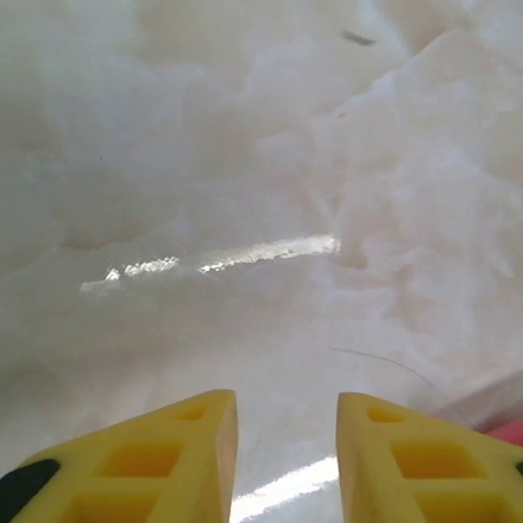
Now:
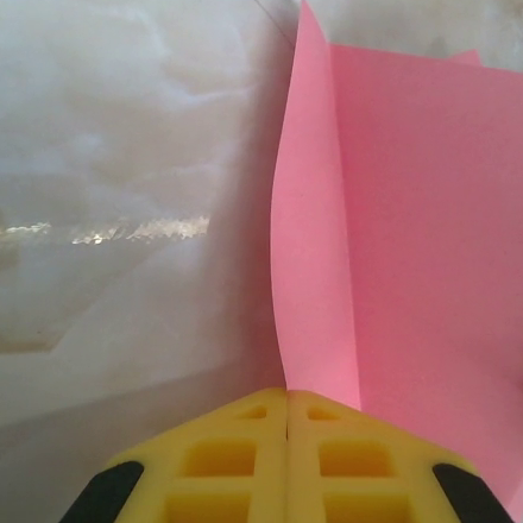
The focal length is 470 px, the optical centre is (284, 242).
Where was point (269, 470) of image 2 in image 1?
on the gripper
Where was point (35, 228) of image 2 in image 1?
out of view
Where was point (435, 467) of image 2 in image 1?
on the gripper
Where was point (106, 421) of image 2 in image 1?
out of view
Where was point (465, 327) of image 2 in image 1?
out of view
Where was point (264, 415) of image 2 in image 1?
on the gripper
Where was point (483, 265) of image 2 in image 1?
out of view
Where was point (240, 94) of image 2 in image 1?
hidden
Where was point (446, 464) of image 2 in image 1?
on the gripper
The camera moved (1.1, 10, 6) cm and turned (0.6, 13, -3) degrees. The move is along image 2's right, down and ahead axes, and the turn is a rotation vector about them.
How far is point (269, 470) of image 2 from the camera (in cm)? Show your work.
Same point in image 1: it moves with the camera, so can't triangulate
Depth by eye: about 6.3 cm
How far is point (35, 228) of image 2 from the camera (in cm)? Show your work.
Same point in image 1: out of view, so can't triangulate
Depth by eye: about 7.5 cm
